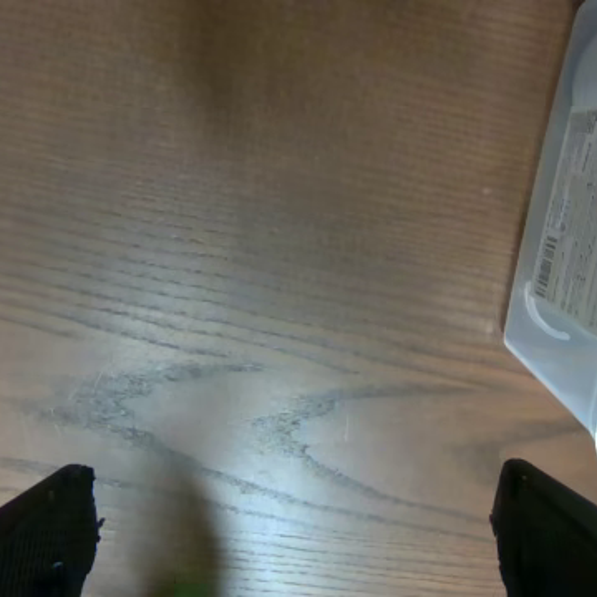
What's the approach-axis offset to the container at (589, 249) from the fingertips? The along-axis distance from the fingertips to the container at (589, 249) works out to 115 millimeters.
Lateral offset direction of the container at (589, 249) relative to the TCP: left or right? With respect to the fingers, the container at (589, 249) is located on the right.
